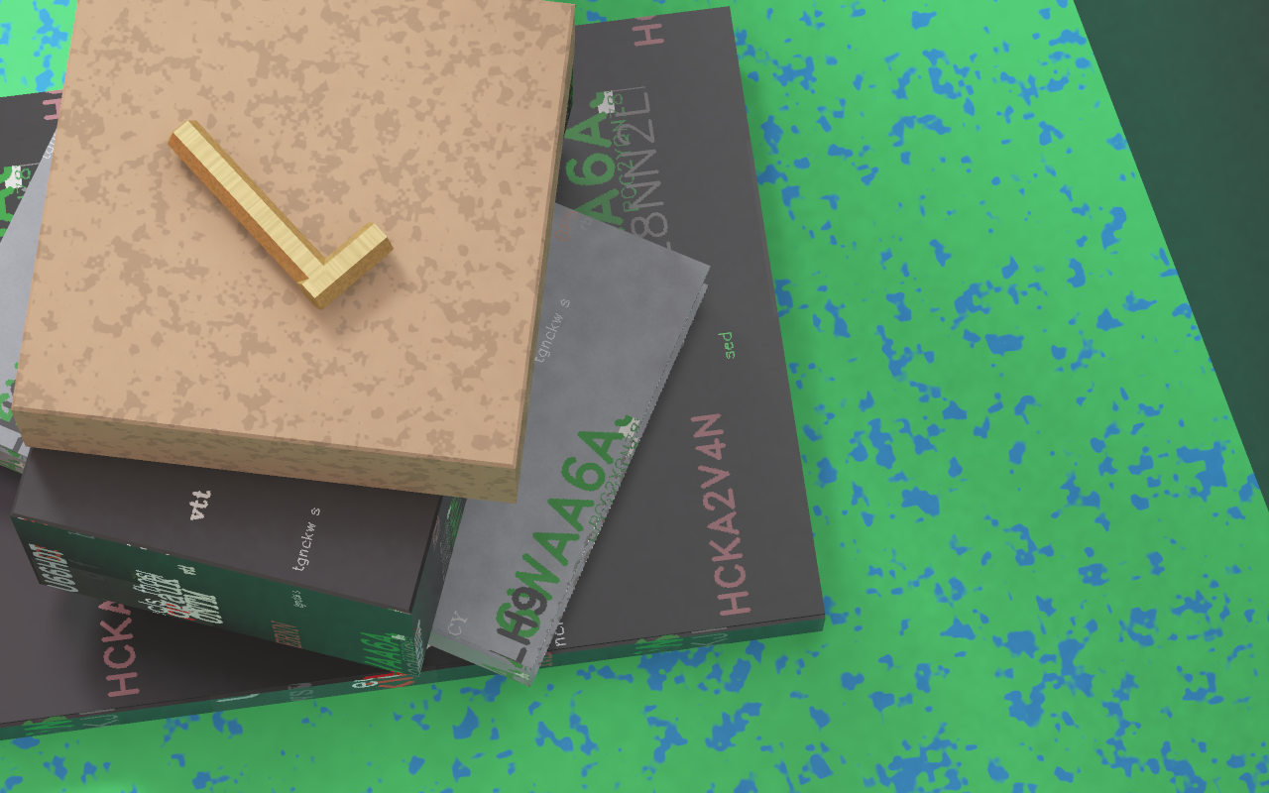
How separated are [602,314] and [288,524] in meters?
0.126

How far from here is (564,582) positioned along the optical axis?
45.22 inches

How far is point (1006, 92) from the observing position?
4.013ft

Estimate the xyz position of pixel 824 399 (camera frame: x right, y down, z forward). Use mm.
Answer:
(50, 1, 1197)

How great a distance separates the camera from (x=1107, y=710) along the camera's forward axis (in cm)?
117.5

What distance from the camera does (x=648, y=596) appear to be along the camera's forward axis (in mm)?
1166

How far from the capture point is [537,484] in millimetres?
1156

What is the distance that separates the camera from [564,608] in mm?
1163

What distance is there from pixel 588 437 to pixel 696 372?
0.040 meters

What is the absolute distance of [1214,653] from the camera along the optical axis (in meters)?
1.179

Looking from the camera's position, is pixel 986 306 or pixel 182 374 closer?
pixel 182 374

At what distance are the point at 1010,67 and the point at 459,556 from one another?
0.210m

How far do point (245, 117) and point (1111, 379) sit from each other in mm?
260

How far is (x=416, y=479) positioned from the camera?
3.519 ft

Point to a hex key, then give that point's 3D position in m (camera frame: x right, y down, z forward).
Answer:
[275,224], at (-0.084, -0.040, 1.061)

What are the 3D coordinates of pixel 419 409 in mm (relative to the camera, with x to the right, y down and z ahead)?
(-50, 3, 1057)

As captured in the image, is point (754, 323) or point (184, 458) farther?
point (754, 323)
